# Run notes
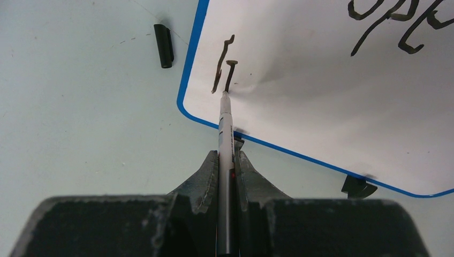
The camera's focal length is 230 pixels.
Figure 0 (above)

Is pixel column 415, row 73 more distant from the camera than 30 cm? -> no
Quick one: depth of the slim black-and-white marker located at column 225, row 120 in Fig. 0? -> roughly 16.0 cm
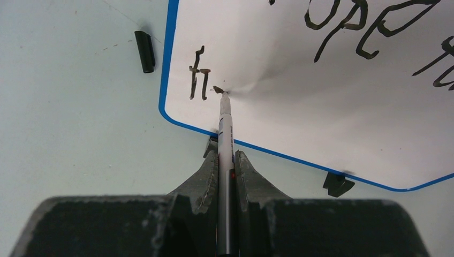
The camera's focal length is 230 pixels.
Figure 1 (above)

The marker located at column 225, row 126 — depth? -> roughly 15.5 cm
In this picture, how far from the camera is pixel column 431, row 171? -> roughly 22.9 cm
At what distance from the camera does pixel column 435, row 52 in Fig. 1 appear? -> roughly 13.7 cm
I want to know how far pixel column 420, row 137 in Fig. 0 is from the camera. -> roughly 19.0 cm
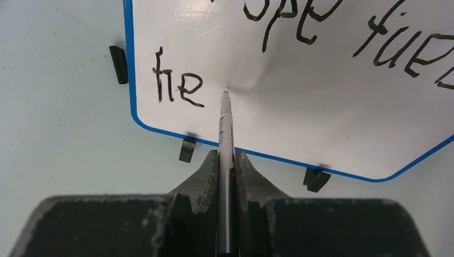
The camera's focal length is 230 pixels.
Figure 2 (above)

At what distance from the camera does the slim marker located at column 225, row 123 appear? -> roughly 16.0 cm
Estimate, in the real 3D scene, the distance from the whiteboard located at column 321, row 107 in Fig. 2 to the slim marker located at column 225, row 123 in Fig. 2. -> roughly 9.5 cm
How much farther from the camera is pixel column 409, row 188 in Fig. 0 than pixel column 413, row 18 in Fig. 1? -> 12.5 cm
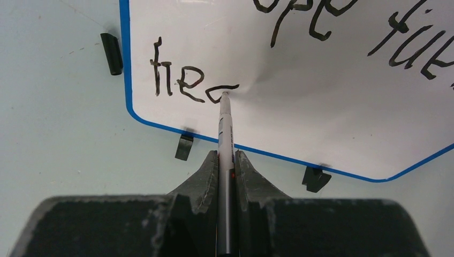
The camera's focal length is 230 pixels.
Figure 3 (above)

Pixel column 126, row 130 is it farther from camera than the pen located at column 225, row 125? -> yes
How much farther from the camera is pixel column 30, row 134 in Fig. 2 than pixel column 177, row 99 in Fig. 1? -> 4.6 cm
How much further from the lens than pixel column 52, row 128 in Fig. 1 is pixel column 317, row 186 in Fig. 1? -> roughly 4.0 cm
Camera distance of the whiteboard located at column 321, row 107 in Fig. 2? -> roughly 20.2 cm
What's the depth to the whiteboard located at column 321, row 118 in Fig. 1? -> roughly 19.6 cm
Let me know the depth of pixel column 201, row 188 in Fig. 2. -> roughly 8.6 cm
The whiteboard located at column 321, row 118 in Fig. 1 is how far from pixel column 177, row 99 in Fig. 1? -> roughly 12.6 cm
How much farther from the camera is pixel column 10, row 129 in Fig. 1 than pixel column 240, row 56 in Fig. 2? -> 6.0 cm
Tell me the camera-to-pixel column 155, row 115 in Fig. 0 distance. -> roughly 23.9 cm
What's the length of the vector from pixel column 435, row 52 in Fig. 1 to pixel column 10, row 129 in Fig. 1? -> roughly 36.5 cm
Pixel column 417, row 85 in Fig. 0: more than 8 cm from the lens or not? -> yes
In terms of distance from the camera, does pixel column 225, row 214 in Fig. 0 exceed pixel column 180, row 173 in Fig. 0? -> no
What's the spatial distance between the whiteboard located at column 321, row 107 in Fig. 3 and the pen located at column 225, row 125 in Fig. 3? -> roughly 8.9 cm
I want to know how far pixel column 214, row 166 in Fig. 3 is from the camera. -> roughly 11.3 cm
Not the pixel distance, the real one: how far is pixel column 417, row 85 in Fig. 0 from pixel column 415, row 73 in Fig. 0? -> roughly 1.2 cm
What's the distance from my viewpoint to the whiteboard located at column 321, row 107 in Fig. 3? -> roughly 19.3 cm
